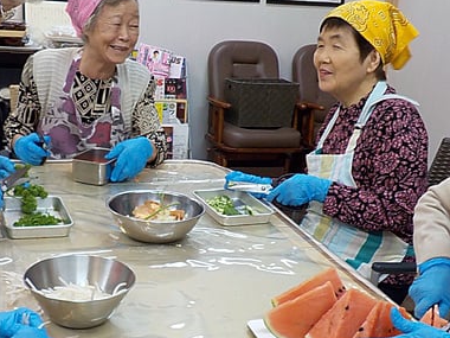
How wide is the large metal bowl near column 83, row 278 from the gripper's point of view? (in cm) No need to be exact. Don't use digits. Twenty centimetres.
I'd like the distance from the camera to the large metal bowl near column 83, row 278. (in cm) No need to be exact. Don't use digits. One hundred ninety-four centimetres.
